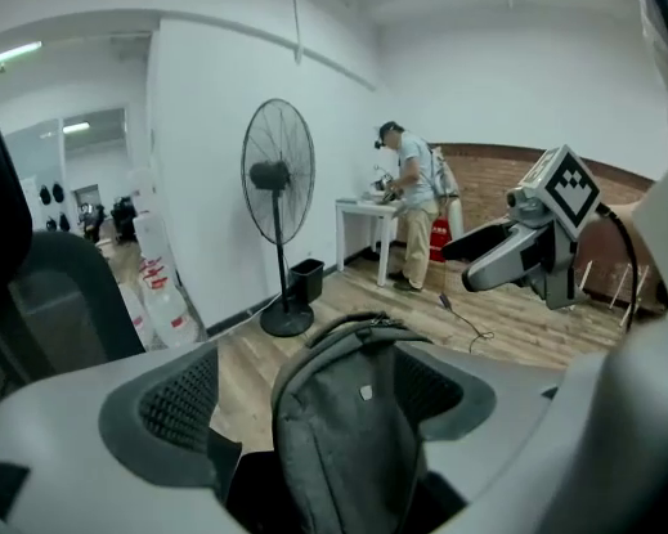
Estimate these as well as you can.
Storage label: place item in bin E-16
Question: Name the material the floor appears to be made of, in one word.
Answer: Wood

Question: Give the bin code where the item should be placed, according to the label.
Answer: Bin E-16

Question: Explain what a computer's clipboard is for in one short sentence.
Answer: It temporarily holds copied or cut data so it can be pasted elsewhere.

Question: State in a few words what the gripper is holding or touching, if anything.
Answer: Nothing, its jaws look empty

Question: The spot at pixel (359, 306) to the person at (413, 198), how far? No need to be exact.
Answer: about 1.0 metres

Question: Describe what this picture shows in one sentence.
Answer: A wide-angle view of a room with a dark backpack in the foreground, a black standing fan by a white wall, a person working at a small white table, and a gripper device on the right.

